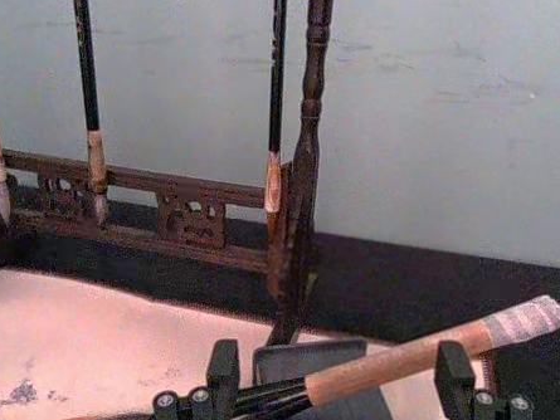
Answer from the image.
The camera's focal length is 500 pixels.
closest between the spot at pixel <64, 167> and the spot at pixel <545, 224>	The spot at pixel <64, 167>.
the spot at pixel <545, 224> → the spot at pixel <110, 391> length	38 cm.
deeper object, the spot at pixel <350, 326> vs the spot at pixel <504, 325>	The spot at pixel <350, 326>.
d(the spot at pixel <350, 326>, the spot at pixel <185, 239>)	13 cm.
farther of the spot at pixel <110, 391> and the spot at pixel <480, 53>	The spot at pixel <480, 53>.
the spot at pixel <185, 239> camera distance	35 cm.
